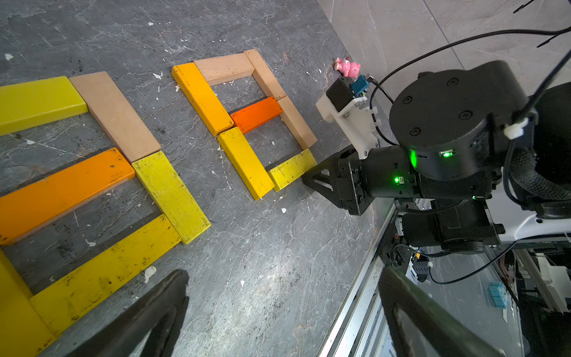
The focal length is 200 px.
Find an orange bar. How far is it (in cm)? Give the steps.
Location: (58, 203)
Endpoints: (50, 175), (69, 212)
Apparent span = sqrt((69 - 50)^2 + (212 - 175)^2) = 42 px
Actual span: about 3.0 cm
Depth = focal length * actual span / apparent span = 200 * 3.0 / 42 = 14.3 cm
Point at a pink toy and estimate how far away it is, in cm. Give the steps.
Location: (349, 68)
Endpoints: (334, 64), (359, 69)
Apparent span = sqrt((359 - 334)^2 + (69 - 64)^2) = 25 px
Actual span: about 6.3 cm
Depth = focal length * actual span / apparent span = 200 * 6.3 / 25 = 50.4 cm
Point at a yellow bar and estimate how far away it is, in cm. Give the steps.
Location: (163, 184)
Endpoints: (145, 157), (198, 236)
Apparent span = sqrt((198 - 145)^2 + (236 - 157)^2) = 95 px
Actual span: about 8.8 cm
Depth = focal length * actual span / apparent span = 200 * 8.8 / 95 = 18.5 cm
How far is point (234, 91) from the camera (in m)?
0.30
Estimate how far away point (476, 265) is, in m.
0.57
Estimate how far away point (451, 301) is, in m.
0.44
